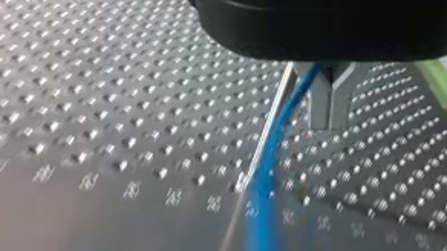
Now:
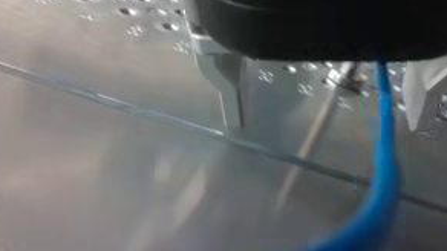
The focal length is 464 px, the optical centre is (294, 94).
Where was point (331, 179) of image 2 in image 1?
out of view
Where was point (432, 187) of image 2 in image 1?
out of view
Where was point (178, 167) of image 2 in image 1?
out of view
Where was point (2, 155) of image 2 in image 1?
out of view
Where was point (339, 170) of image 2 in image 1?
out of view
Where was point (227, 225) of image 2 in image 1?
out of view
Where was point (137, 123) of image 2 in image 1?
out of view
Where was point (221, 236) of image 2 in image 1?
out of view
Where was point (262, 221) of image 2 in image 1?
out of view
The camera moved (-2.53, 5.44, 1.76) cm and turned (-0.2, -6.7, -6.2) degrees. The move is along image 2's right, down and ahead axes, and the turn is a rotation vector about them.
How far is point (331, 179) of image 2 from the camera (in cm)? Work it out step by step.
In image 1: out of view, so can't triangulate
Estimated depth ≈ 16.7 cm
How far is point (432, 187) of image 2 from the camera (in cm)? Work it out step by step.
In image 1: out of view, so can't triangulate
Estimated depth ≈ 18.6 cm
